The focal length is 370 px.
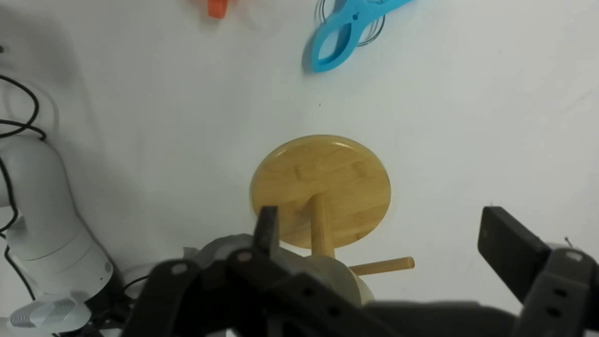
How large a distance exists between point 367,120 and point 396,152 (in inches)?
2.04

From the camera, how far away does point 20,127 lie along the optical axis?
38.4cm

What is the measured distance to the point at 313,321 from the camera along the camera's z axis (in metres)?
0.082

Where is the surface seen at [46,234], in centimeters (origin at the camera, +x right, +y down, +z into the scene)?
(-26.9, 7.0, 40.2)

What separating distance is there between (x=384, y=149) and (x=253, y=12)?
19.3 centimetres

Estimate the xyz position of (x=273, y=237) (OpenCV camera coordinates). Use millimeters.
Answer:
(-9, 24, 131)

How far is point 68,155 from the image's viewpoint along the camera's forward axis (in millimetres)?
415

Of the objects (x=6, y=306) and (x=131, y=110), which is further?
(x=6, y=306)

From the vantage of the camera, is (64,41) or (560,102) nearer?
(64,41)

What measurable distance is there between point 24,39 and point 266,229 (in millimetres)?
354

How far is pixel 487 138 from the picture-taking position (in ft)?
1.308

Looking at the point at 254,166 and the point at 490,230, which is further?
the point at 254,166

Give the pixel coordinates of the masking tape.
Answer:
(366, 294)

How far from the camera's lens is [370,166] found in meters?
0.406

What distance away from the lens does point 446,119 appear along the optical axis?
38.8 centimetres

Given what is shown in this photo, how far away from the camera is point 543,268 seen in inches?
4.24

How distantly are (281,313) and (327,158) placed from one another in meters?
0.315

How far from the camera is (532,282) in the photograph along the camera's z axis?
0.123 m
